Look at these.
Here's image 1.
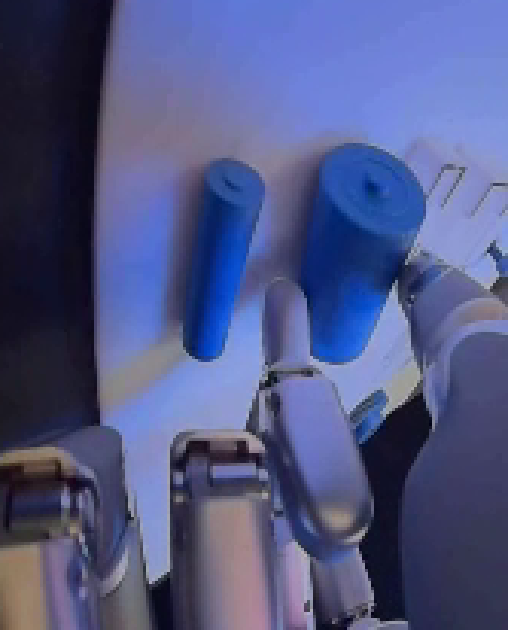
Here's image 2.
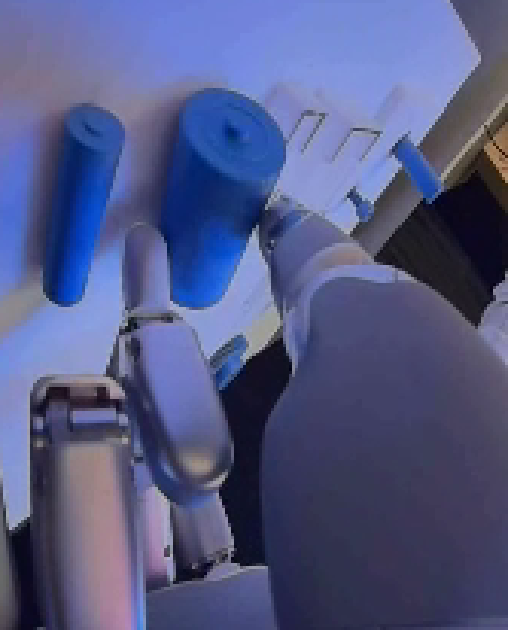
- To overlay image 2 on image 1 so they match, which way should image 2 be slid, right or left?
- Right.
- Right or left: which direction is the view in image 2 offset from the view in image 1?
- Right.
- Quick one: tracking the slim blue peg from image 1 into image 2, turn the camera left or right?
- Left.
